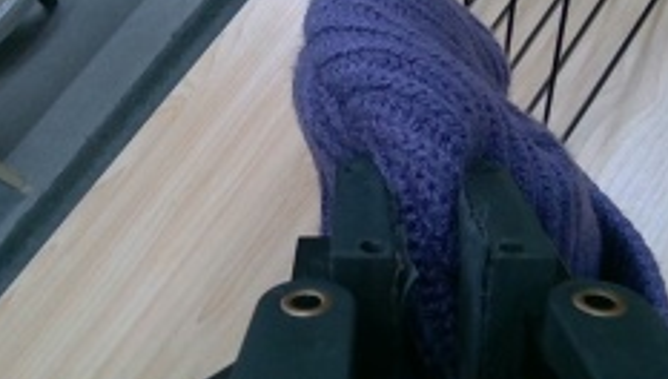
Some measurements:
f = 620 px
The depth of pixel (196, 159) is 20.5 in.
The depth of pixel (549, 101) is 16.4 in.
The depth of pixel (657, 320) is 2.6 in.
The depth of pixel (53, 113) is 63.0 in.
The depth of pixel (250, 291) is 17.5 in.
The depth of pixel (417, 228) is 3.7 in.
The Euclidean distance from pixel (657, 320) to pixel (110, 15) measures 71.7 in.
